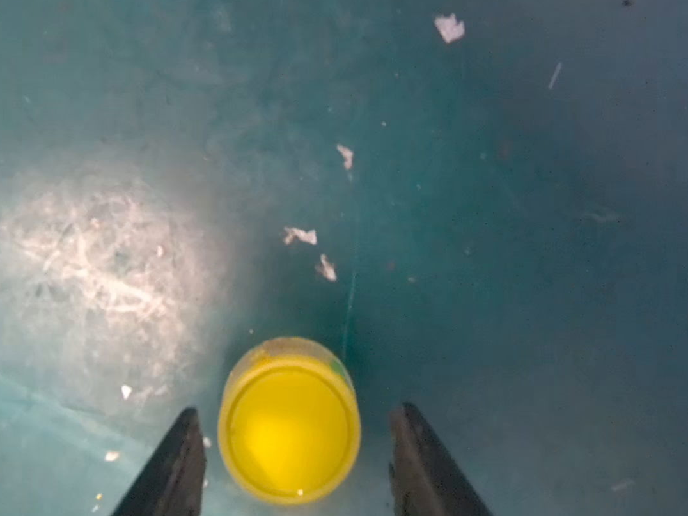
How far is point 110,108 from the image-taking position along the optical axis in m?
0.096

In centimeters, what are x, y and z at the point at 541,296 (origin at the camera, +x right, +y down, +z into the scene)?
(4.9, 0.8, 12.0)

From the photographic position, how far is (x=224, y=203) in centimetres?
10.4

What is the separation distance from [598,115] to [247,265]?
9.5cm

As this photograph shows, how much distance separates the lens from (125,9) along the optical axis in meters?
0.092

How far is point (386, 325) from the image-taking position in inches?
4.54

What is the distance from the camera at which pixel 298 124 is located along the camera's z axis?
0.103 m

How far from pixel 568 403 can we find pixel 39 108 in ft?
0.496

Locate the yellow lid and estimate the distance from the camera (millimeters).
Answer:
[288,424], 96 millimeters

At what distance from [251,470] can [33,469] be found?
6.2 centimetres

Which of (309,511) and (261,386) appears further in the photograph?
(309,511)

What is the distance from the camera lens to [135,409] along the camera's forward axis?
11.0 centimetres

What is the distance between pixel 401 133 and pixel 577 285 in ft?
0.191

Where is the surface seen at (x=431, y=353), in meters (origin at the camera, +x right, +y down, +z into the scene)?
(0.021, 0.022, 0.118)

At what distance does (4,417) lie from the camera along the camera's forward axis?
0.346 feet

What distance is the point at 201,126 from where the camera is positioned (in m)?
0.100

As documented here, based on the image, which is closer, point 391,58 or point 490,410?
point 391,58
